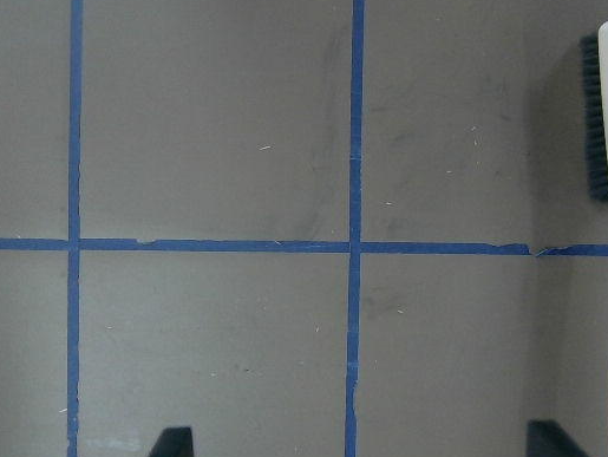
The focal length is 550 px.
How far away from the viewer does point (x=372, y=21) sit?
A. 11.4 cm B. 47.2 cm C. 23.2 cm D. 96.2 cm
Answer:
B
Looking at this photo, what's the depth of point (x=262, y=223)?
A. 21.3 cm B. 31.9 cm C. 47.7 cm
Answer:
C
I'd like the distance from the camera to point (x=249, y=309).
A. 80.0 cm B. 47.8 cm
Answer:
B
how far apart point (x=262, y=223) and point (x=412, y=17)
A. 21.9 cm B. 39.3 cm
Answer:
A
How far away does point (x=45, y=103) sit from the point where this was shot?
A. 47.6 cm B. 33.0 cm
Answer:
A
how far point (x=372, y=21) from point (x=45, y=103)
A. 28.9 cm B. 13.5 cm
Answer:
A
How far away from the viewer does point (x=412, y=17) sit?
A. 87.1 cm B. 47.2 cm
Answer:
B
